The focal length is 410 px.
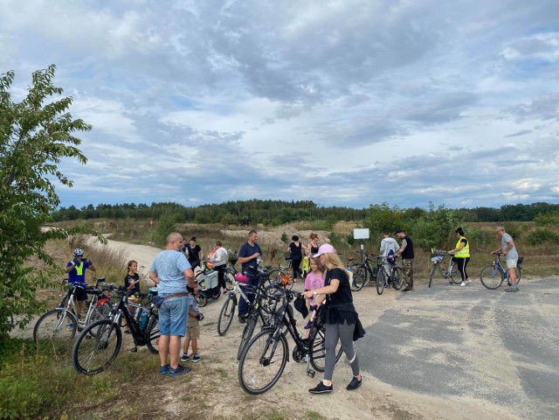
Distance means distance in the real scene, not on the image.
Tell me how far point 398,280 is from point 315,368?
314 inches

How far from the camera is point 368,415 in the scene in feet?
14.9

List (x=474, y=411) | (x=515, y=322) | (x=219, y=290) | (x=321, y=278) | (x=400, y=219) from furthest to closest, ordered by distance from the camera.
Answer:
1. (x=400, y=219)
2. (x=219, y=290)
3. (x=515, y=322)
4. (x=321, y=278)
5. (x=474, y=411)

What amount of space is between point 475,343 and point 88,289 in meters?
6.79

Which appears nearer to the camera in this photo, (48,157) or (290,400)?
(290,400)

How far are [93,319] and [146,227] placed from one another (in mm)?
42285

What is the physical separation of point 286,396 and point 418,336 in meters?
3.78

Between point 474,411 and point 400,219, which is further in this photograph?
point 400,219

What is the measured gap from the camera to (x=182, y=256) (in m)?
5.45

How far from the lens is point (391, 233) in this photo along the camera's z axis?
2591 cm

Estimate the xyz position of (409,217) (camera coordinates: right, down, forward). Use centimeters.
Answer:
(1002, 57, 3191)

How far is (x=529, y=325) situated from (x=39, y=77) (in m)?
10.3

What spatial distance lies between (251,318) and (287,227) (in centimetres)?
4150

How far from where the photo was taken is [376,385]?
540cm

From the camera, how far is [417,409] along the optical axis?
471cm

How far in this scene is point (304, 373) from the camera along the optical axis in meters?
5.74

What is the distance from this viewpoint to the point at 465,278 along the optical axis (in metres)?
14.0

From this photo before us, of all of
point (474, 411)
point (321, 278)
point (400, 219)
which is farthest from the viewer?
point (400, 219)

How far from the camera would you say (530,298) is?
446 inches

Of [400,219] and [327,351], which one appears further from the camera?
[400,219]

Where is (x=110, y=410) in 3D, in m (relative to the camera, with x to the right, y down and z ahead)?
(-1.89, 2.25, 4.62)

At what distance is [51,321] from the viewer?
23.8ft

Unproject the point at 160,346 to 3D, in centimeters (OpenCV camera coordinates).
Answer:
(-159, 181, 551)
